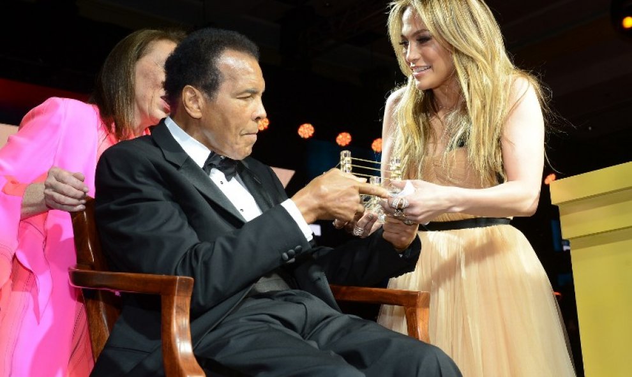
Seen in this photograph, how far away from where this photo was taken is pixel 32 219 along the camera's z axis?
237 cm

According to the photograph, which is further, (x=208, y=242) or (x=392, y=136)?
(x=392, y=136)

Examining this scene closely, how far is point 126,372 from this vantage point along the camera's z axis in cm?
176

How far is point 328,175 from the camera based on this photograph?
189 cm

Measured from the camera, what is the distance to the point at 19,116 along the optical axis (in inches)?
244

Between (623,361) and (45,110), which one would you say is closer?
(623,361)

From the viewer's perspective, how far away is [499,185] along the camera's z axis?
89.0 inches

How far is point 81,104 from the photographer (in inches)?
101

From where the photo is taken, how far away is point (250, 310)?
1824mm

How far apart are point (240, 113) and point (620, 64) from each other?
8.87 m

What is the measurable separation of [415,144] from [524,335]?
728 mm

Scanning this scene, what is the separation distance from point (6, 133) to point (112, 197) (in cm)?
408

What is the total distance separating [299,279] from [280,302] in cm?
21

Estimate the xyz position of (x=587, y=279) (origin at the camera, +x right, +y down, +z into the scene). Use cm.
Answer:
(79, 26, 218)

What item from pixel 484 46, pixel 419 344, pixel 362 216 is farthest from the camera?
pixel 484 46

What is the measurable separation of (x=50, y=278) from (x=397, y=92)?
1.37 metres

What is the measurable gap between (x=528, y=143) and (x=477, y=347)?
2.15ft

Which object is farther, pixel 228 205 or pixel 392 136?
pixel 392 136

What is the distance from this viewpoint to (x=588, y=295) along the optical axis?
2.18 meters

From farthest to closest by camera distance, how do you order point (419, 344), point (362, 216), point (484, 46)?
point (484, 46)
point (362, 216)
point (419, 344)

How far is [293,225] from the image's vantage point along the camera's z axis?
1.78m

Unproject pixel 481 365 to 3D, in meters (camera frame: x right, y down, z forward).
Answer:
(0.50, 0.53, 2.25)

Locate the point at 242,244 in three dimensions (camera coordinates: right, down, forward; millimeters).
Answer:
(-169, 130, 1740)
